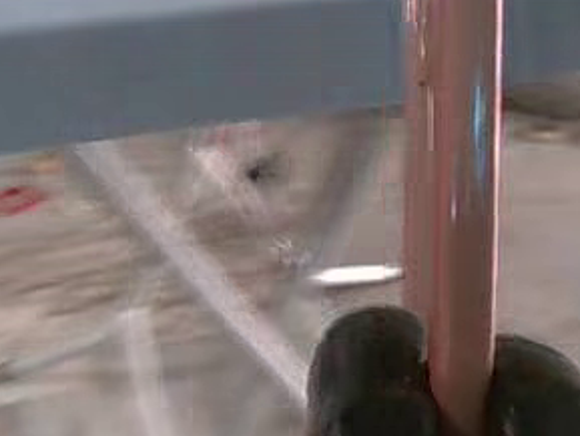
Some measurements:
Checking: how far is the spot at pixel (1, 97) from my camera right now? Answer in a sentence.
The camera sees the spot at pixel (1, 97) at a depth of 27.0 centimetres.
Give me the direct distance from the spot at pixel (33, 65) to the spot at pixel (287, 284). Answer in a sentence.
The spot at pixel (33, 65) and the spot at pixel (287, 284) sit about 43.5 centimetres from each other.
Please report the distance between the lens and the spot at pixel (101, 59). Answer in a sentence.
The camera sees the spot at pixel (101, 59) at a depth of 27.2 centimetres.
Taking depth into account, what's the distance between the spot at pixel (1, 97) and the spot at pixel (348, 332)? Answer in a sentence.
Between the spot at pixel (1, 97) and the spot at pixel (348, 332), the distance is 21.7 centimetres.
